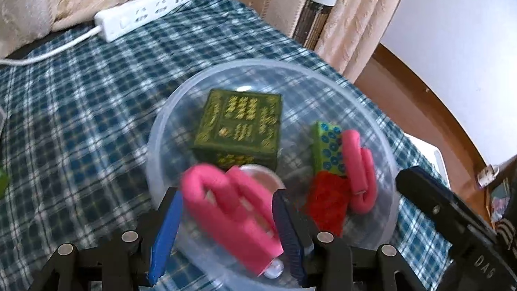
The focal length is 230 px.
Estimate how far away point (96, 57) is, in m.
0.26
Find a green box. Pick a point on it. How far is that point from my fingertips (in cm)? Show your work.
Where the fingertips would meet: pixel (225, 193), depth ≈ 13.1 cm
Green box: pixel (238, 131), depth ≈ 16.8 cm
Forward = object depth - fingertip depth = 16.8 - 13.1 = 3.7 cm
Right of the fingertips ≈ 0.9 cm
Down from the fingertips ≈ -3.7 cm
Straight-line distance = √(forward² + right² + down²) = √(3.7² + 0.9² + (-3.7)²) = 5.3 cm
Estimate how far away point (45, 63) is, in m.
0.24
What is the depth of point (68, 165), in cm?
16.8
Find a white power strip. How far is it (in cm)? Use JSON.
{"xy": [115, 21], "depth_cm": 26.6}
